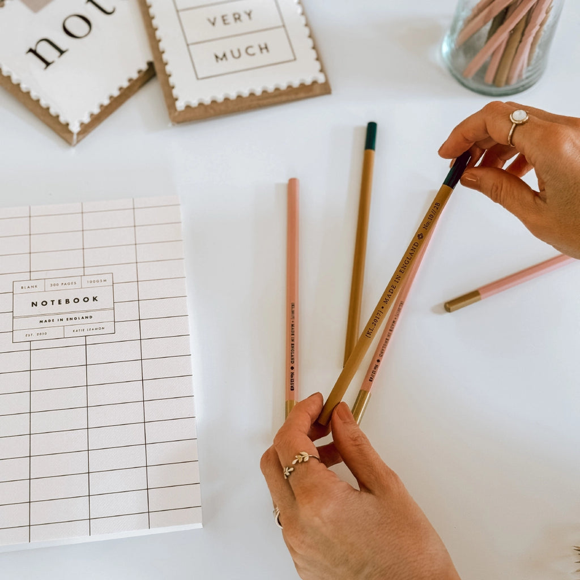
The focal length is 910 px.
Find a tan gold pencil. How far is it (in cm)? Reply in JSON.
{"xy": [394, 286], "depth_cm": 53.8}
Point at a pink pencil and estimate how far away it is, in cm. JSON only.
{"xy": [292, 294], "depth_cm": 58.9}
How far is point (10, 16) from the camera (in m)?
0.640
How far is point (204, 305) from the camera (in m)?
0.592
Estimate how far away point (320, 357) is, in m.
0.582
